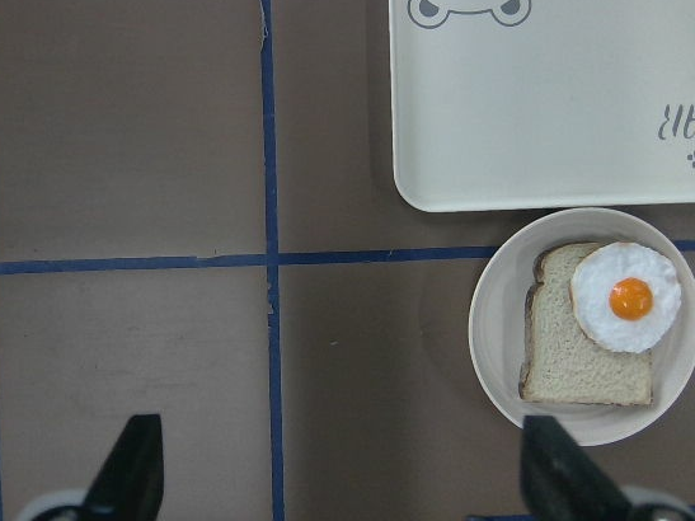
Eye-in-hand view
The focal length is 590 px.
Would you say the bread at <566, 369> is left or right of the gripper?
Right
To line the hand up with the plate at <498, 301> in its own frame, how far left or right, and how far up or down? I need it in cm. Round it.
16 centimetres to the right, 5 centimetres down
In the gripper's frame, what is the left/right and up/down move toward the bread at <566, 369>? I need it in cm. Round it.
21 centimetres to the right, 11 centimetres down
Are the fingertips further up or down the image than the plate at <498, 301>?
Down
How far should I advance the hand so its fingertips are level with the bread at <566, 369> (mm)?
323 millimetres
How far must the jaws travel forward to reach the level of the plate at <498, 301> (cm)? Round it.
34 centimetres
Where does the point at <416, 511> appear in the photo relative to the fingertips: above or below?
Below
